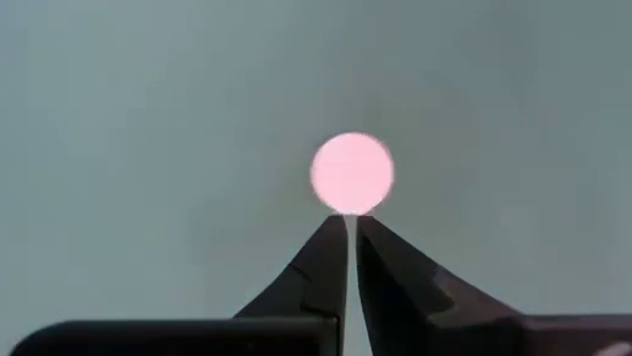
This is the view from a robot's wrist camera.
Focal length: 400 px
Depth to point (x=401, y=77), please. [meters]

About 0.187 meters from the camera.

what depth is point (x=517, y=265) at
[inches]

About 7.3 inches from the camera.

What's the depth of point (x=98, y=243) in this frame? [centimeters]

About 19.3 centimeters.

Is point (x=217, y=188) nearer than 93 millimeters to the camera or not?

No.

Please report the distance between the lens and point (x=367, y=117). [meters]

Approximately 0.187 meters.

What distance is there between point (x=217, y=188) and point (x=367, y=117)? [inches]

roughly 3.1 inches

